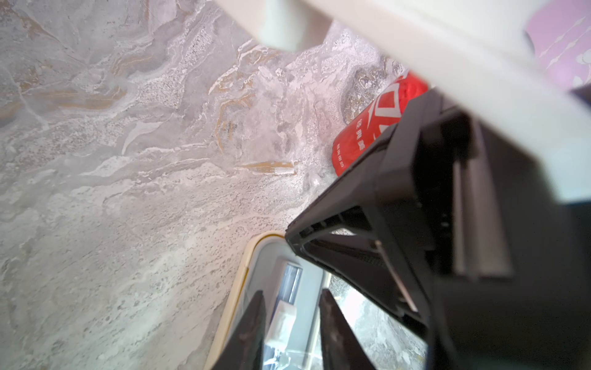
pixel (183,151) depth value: 181 millimeters
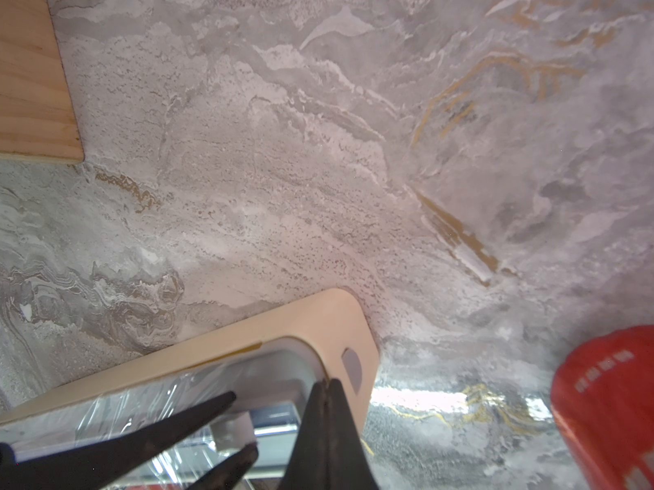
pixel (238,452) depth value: 94 millimeters
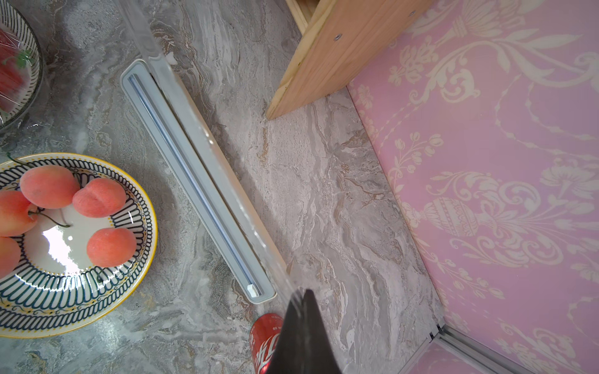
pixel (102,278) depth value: 290 millimeters
